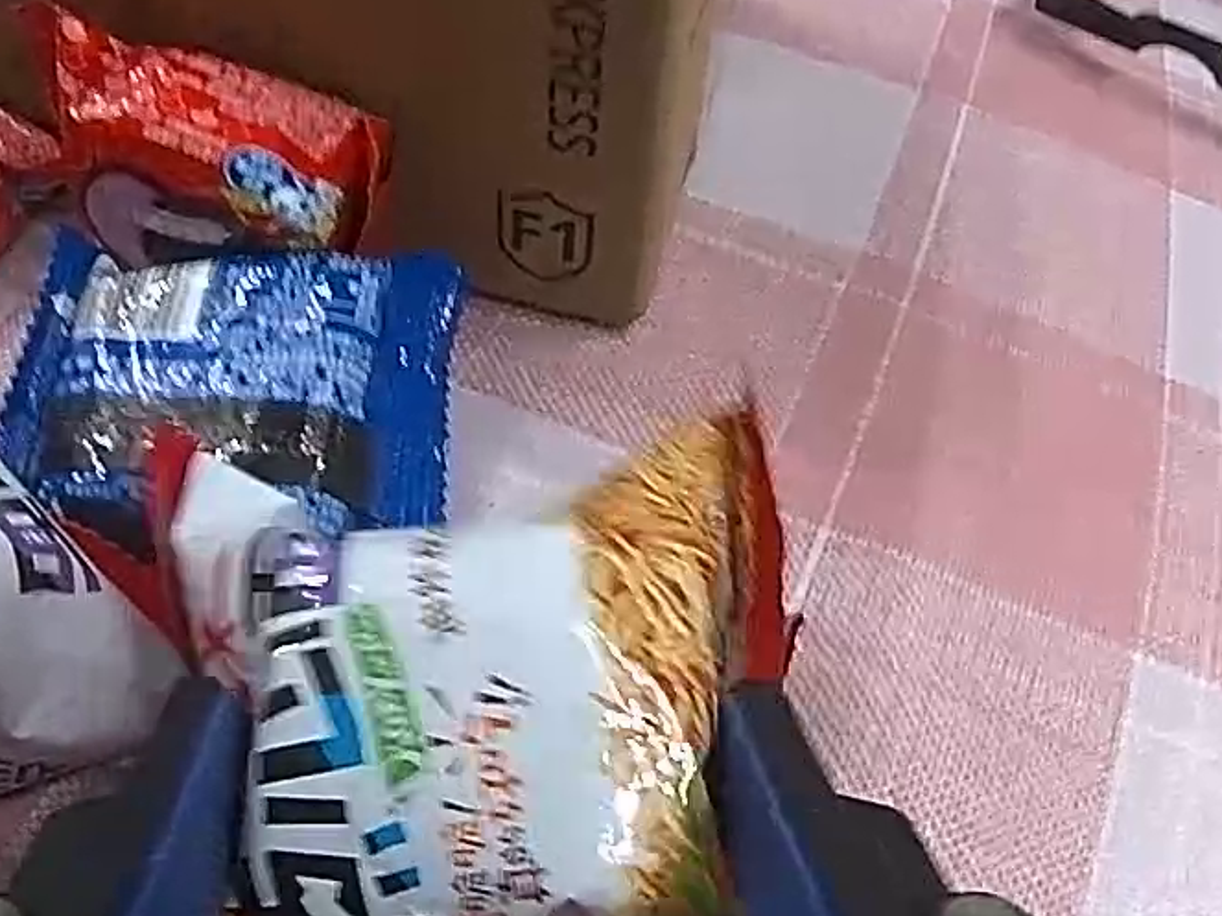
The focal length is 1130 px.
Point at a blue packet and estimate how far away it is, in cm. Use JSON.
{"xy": [240, 358], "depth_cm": 16.9}
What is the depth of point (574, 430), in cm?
19.5
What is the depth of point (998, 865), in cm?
14.2
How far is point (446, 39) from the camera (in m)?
0.173
